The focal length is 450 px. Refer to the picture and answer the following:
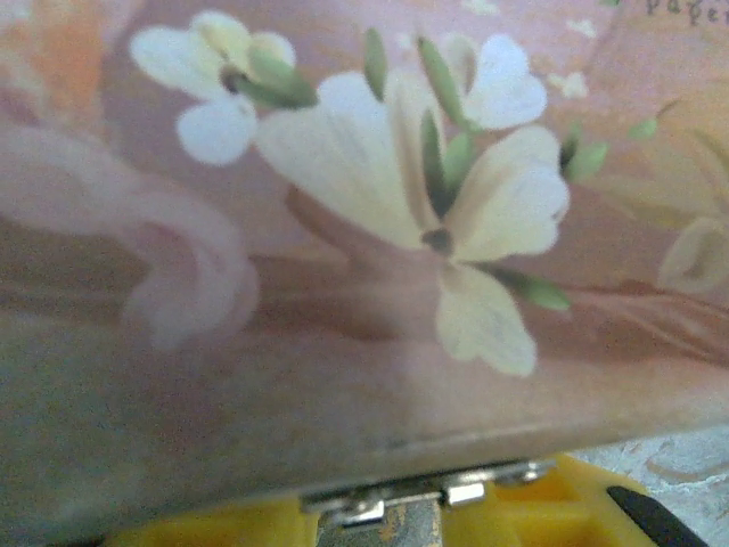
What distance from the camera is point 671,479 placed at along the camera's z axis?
0.14 meters

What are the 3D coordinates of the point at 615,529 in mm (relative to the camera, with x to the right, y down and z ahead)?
(30, 31, 53)

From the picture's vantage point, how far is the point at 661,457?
13.7 cm

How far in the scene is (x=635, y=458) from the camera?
134 millimetres

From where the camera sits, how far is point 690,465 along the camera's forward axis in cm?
14.0

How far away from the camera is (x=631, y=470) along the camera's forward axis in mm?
133

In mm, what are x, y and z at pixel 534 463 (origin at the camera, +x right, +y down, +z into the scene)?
(25, 29, 68)

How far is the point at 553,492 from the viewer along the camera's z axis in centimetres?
6.4

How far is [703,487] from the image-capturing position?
0.456 feet

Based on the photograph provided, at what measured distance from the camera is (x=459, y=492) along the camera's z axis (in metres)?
0.06

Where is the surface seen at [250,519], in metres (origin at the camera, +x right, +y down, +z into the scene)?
(-0.016, 0.032, 0.057)

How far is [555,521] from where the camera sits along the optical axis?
57 millimetres
